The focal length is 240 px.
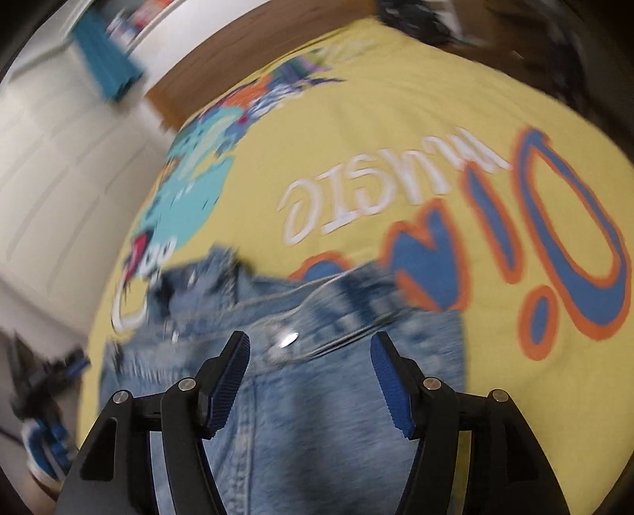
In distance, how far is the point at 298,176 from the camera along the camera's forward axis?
34.4 centimetres

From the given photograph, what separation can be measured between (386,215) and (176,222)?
0.473 meters

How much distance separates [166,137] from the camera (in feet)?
4.926

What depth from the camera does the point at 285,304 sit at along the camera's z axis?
0.206 meters

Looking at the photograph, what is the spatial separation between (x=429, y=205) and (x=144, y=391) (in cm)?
41.6

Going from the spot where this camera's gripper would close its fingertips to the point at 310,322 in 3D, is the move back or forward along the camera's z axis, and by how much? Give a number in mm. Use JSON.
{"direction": "forward", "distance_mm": 53}

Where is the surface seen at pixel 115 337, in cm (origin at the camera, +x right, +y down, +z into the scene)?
(-43.3, 15.3, 39.3)

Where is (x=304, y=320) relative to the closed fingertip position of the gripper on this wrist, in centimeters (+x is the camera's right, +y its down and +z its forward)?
(-0.8, 0.4, 5.7)

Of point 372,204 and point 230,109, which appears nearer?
point 372,204

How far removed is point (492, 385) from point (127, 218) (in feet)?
5.666

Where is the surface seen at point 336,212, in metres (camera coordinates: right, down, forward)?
(0.026, -0.061, 0.263)

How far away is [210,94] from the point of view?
4.020ft

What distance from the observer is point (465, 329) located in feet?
0.464

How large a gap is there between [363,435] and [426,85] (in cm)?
56.8

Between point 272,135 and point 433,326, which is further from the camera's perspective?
point 272,135

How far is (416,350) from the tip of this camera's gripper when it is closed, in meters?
0.063

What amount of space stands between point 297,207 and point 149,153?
1.883 m

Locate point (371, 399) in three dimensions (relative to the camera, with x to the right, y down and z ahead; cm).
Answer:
(3.5, 7.8, 12.8)

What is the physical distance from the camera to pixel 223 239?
344 mm

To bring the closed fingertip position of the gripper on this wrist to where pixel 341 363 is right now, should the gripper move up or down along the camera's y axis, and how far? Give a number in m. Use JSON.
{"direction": "down", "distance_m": 0.026}

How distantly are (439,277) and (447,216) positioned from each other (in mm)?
63

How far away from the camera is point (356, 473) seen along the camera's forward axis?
0.107 metres

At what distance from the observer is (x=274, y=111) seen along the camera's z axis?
64.8cm

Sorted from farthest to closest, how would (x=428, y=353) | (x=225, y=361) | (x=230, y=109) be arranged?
(x=230, y=109) → (x=428, y=353) → (x=225, y=361)

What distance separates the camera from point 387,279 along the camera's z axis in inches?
6.55

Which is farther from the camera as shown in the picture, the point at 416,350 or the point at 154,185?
the point at 154,185

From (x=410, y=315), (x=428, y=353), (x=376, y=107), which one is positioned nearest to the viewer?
(x=428, y=353)
